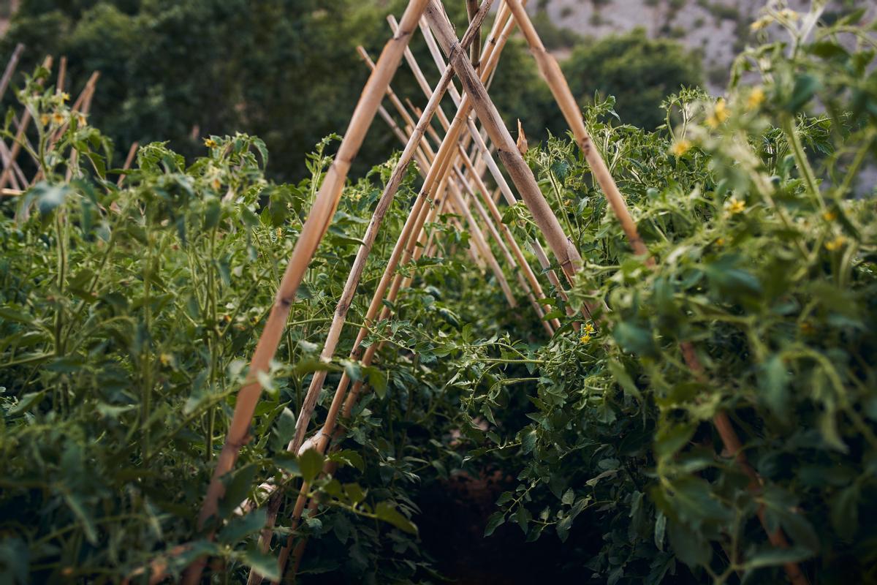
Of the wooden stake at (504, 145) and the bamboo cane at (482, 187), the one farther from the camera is the bamboo cane.
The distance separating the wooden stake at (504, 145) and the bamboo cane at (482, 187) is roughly 959 millimeters.
